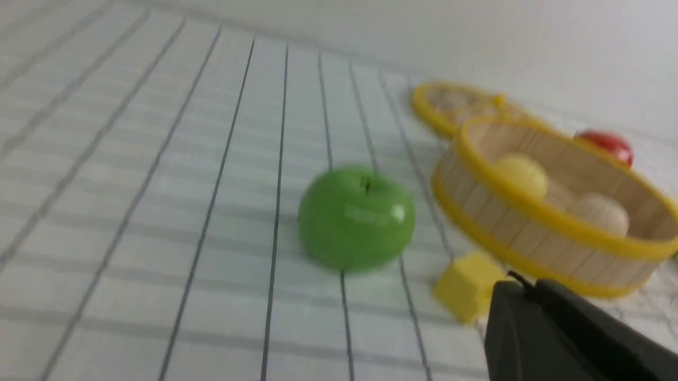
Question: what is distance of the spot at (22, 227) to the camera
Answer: 11.2 inches.

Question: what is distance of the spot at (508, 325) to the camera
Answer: 3.7 inches.

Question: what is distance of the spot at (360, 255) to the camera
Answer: 11.7 inches.

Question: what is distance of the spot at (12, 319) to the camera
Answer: 9.1 inches.

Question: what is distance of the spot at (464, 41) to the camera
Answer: 29.7 inches.

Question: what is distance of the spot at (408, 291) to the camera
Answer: 13.3 inches.

